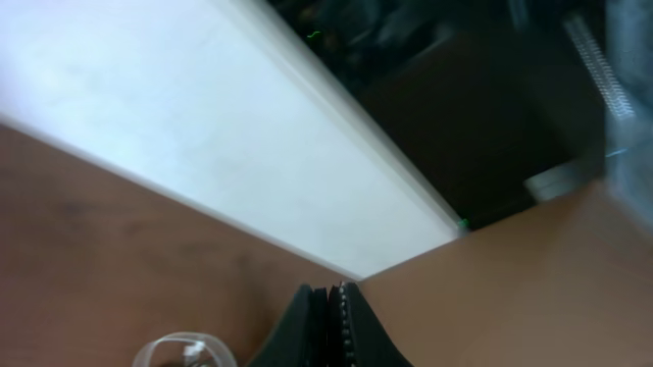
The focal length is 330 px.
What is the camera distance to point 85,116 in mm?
488

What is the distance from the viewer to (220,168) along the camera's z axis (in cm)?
62.4

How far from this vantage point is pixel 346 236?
0.912m

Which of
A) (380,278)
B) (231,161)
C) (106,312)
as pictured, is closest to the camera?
(106,312)

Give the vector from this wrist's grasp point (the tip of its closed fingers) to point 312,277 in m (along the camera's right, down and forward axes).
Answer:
(-0.045, 0.228, 0.828)

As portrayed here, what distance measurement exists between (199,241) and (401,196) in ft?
1.528

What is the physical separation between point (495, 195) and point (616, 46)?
0.488 meters

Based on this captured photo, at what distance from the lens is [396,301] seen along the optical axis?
3.469ft

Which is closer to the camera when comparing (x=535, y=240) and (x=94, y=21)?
(x=94, y=21)

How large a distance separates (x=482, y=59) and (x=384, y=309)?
78.1 cm

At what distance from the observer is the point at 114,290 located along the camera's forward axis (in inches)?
19.08

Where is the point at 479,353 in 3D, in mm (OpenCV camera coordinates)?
(394, 445, 863)

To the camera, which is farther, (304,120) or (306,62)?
(304,120)

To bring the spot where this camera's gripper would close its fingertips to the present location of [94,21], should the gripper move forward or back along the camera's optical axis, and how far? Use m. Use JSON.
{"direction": "forward", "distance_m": 0.299}

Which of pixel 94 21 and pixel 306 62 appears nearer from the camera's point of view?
pixel 94 21

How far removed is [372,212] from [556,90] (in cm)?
59.0

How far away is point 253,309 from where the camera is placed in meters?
0.687

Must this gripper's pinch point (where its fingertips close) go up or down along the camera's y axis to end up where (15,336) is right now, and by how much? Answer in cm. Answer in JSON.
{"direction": "down", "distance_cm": 14.1}

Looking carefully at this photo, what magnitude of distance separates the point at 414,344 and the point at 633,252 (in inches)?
23.17

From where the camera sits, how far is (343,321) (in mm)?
76

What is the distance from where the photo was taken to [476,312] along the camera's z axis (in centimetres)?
90.6

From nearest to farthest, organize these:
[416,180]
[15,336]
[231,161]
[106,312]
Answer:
[15,336], [106,312], [231,161], [416,180]

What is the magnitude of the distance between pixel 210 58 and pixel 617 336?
98.6 cm

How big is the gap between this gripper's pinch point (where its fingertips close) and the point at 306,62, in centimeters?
45.4

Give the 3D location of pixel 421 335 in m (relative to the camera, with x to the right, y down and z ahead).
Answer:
(0.271, 0.446, 0.966)

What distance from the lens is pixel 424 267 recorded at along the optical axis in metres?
1.048

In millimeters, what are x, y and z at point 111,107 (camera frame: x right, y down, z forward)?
(-320, -112, 484)
